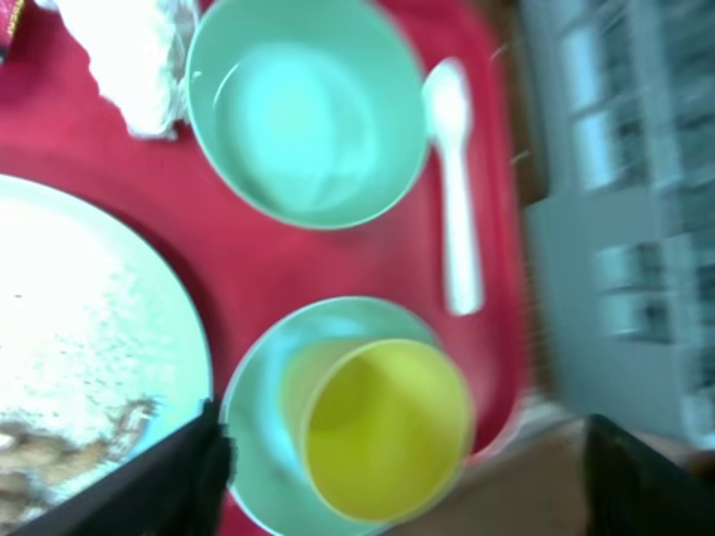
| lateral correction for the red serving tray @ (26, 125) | left |
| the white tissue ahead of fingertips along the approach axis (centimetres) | 15.6 |
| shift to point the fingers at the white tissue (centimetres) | left 11.6 and up 7.3 |
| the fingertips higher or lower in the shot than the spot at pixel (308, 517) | higher |
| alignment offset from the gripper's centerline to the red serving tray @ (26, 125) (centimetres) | left 16.9 and up 3.6 |
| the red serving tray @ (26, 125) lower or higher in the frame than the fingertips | higher |
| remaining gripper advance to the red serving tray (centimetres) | 14.8 |
